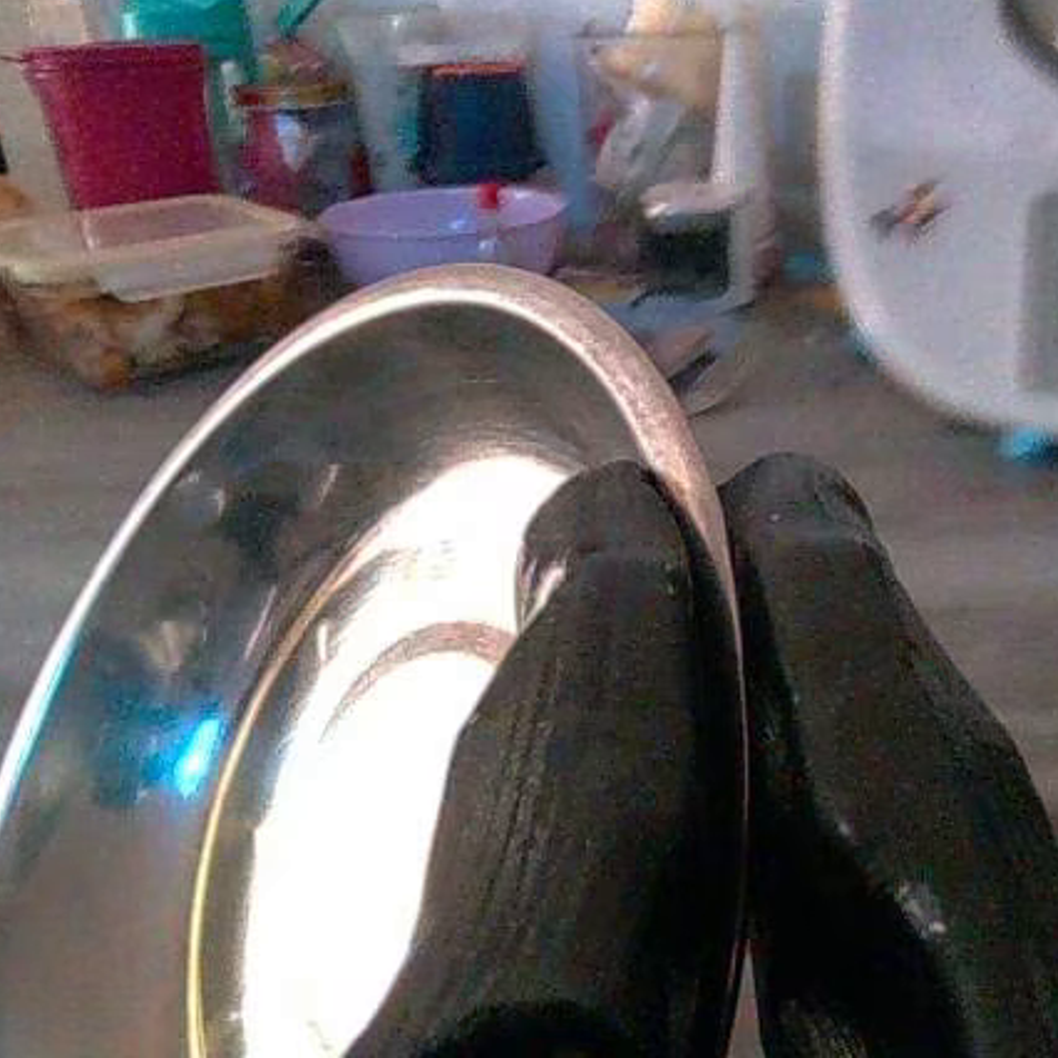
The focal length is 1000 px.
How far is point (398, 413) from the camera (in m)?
0.165
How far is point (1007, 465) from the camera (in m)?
0.374
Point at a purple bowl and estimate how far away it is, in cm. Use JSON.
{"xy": [443, 234], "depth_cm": 52.8}
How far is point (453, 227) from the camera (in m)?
0.573
